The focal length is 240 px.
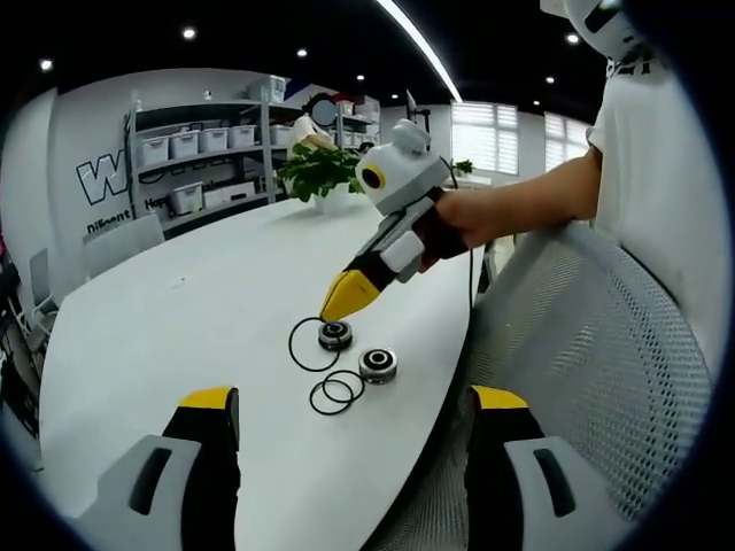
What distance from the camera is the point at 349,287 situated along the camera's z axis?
0.18 m

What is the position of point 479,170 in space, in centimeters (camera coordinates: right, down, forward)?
(270.6, -252.0, 475.0)

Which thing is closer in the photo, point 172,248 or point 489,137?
point 172,248

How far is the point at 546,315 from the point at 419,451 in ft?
0.58

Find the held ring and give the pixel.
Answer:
(312, 344)

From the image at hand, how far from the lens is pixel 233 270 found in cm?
50.7

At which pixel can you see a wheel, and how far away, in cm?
[335,335], 28.4 cm

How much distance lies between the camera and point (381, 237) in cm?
23.2

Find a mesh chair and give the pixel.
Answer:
(574, 344)

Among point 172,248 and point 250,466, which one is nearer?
point 250,466

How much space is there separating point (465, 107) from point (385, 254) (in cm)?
616.2

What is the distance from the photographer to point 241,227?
870 millimetres

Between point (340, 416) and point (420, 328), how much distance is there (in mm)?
165

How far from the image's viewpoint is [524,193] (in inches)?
8.41

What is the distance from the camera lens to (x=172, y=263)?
576 mm

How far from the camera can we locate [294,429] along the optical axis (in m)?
0.19

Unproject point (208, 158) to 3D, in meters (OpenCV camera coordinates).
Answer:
(-1.603, -1.252, 1.924)

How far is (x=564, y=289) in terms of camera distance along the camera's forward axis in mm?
178

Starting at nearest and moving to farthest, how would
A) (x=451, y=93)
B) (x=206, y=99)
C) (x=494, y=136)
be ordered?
1. (x=206, y=99)
2. (x=451, y=93)
3. (x=494, y=136)

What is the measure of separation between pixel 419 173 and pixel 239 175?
3.02 metres
